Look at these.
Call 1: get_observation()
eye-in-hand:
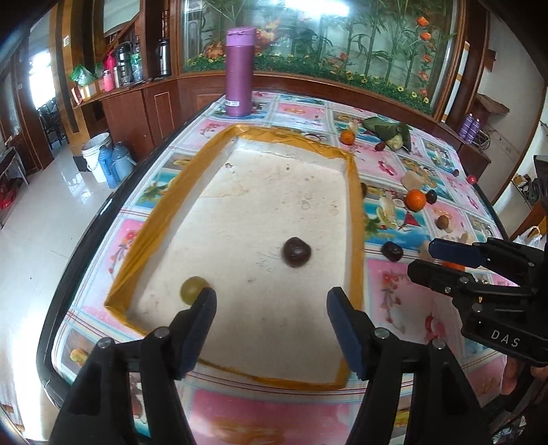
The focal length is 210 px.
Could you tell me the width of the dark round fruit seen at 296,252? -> 27 millimetres
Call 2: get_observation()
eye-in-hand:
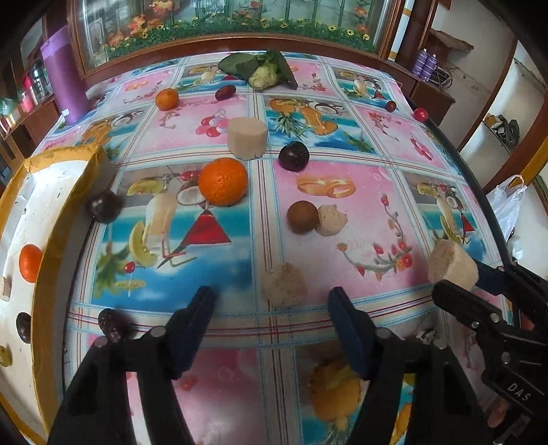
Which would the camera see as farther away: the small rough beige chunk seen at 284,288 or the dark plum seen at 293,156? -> The dark plum
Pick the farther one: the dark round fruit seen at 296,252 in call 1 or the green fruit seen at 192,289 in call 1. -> The dark round fruit
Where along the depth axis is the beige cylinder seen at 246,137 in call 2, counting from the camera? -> 154 millimetres
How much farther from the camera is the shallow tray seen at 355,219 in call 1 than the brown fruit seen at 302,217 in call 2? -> 77 millimetres
